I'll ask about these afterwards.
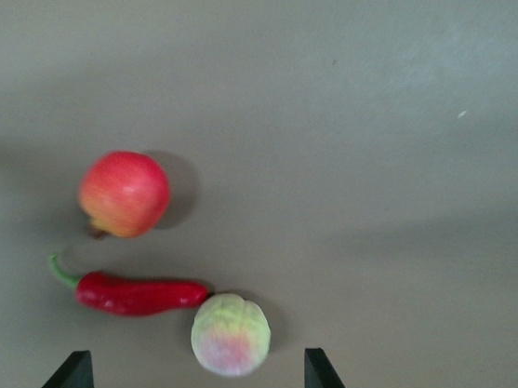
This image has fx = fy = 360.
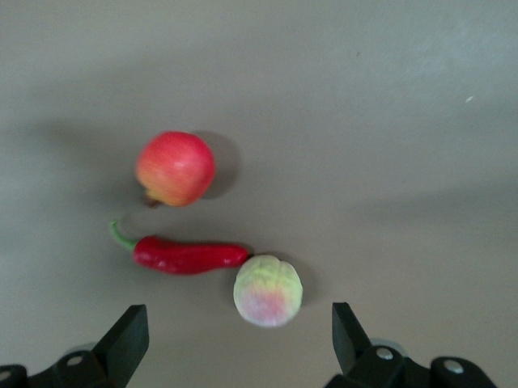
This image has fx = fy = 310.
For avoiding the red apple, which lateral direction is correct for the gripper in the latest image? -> right
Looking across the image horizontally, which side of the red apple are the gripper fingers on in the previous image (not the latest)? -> right
